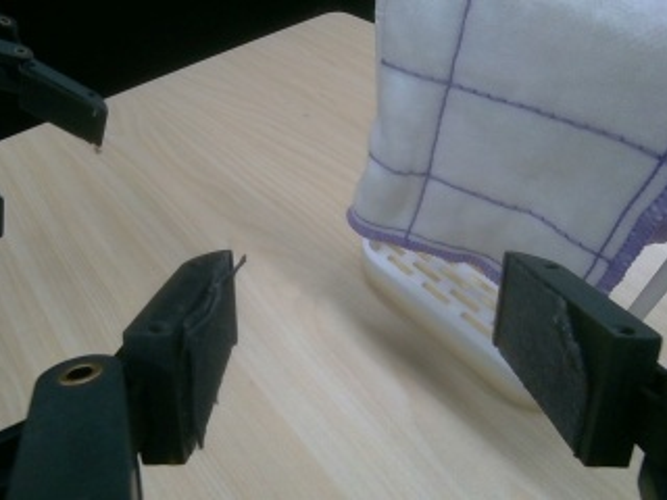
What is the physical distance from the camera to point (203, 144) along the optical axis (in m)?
0.429

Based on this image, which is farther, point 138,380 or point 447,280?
point 447,280

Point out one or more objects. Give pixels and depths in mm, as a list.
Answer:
- cloth (561, 126): 164 mm

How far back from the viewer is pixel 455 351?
10.68 inches

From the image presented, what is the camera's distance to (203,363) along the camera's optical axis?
0.075 m

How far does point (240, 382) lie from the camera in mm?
267

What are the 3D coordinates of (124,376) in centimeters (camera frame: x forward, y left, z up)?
(6.4, 3.0, -1.8)

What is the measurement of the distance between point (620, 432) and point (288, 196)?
1.059 ft

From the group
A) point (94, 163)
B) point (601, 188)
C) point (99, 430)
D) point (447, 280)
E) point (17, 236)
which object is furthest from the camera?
point (94, 163)

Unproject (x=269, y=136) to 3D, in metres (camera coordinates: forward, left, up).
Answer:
(0.433, 0.061, 0.109)

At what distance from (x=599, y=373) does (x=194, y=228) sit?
323mm

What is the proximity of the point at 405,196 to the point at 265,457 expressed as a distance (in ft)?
0.505

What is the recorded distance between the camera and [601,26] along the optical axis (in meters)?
0.142

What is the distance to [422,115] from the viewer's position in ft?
0.643

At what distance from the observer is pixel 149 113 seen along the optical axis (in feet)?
1.545

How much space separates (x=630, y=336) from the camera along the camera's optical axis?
2.65 inches

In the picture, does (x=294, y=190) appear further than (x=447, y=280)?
Yes

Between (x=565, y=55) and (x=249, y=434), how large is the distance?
8.98 inches
